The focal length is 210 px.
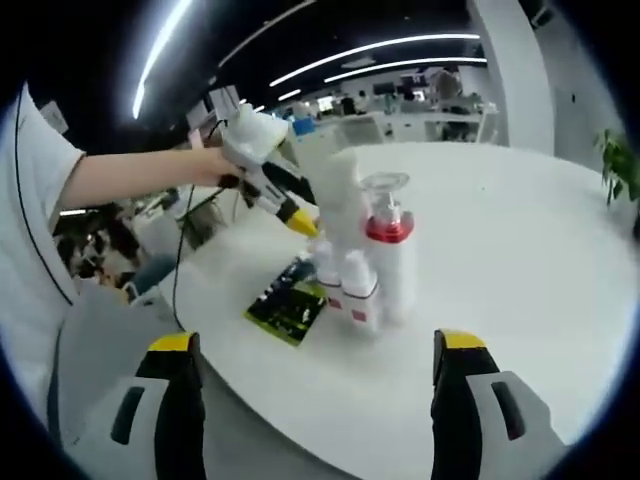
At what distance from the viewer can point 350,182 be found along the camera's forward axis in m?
0.178

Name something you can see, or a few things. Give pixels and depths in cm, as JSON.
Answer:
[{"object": "red-collared pump bottle", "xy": [388, 258], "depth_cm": 17.7}, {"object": "green card", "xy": [289, 305], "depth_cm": 30.2}]

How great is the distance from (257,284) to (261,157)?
0.734ft

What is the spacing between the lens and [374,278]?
184 millimetres

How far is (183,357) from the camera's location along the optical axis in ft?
0.234

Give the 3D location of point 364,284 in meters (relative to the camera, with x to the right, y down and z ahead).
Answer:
(0.041, 0.037, 0.176)

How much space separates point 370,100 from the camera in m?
3.637

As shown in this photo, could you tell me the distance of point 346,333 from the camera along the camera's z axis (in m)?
0.239

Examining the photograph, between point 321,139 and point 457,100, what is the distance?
103.73 inches

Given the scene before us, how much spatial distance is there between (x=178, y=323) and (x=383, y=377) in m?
0.375

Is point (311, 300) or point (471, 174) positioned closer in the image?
point (311, 300)

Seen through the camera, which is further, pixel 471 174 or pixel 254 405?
pixel 471 174

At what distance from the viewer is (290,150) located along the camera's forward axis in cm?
303.7

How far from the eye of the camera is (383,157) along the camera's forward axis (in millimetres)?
815

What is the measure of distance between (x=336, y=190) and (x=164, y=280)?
0.578 m

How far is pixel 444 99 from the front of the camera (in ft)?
8.990

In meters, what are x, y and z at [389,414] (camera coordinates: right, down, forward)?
(0.069, 0.165, 0.142)

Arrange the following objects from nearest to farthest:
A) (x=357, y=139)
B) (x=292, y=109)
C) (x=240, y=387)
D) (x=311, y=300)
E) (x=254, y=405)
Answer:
1. (x=254, y=405)
2. (x=240, y=387)
3. (x=311, y=300)
4. (x=357, y=139)
5. (x=292, y=109)
